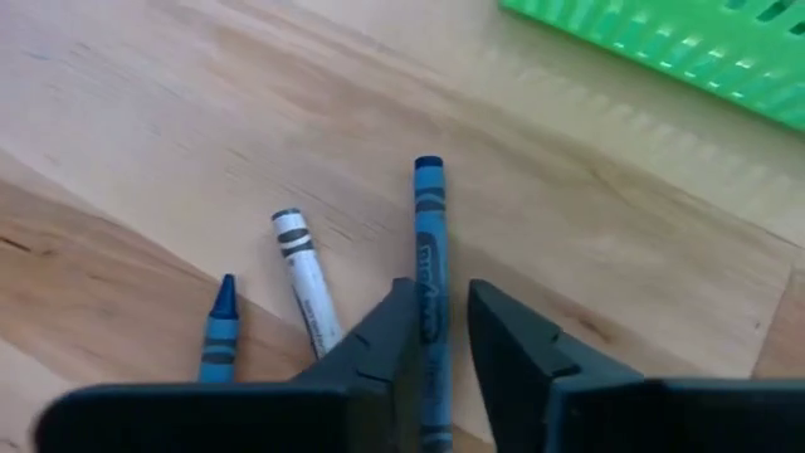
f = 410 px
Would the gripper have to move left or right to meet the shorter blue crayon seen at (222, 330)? left
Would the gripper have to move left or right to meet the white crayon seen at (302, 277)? left
